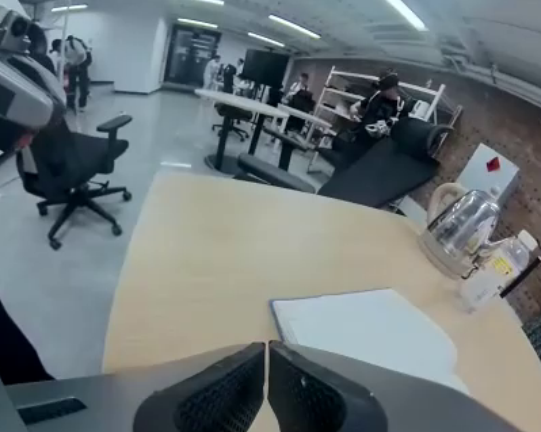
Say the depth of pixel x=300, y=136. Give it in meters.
3.87 m
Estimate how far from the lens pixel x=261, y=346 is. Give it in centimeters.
9 cm
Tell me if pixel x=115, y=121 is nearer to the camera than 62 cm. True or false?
false
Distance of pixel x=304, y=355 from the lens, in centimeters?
8 cm
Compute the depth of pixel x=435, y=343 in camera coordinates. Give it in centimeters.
21 cm
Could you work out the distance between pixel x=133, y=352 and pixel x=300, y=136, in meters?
4.15 m
